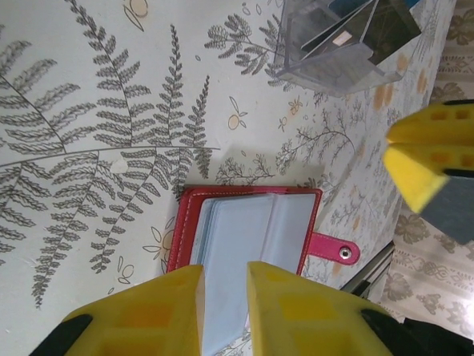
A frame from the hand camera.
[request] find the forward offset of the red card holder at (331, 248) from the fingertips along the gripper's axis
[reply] Around 14.6cm.
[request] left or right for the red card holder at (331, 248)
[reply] Right.
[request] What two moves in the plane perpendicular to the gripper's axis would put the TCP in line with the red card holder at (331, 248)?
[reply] Right: 9.5cm / down: 11.5cm.
